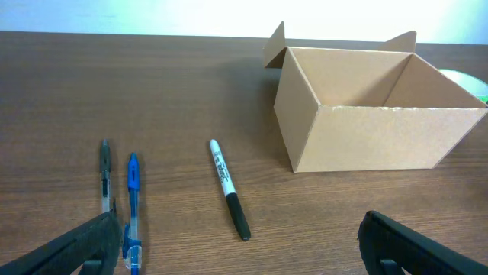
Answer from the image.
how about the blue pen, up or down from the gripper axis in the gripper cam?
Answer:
down
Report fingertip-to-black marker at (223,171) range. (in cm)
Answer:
18.6
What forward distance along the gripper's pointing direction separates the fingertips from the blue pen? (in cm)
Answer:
7.6
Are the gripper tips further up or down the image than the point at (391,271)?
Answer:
up
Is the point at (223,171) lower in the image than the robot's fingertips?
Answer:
no
